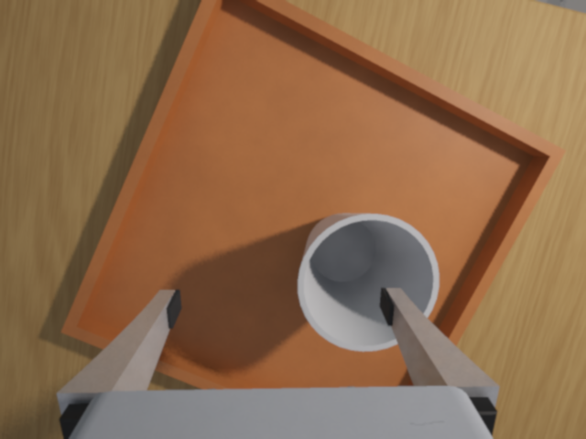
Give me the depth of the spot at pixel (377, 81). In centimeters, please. I'd say 26.6 centimeters.
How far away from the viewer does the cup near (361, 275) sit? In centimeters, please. Somewhere near 28.2 centimeters.
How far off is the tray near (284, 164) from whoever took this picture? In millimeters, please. About 271 millimeters.
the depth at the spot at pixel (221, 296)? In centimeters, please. The depth is 28.3 centimeters.
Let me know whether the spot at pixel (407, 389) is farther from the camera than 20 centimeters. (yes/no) No
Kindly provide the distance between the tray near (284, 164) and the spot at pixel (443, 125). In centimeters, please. Around 11.0 centimeters, point to point.
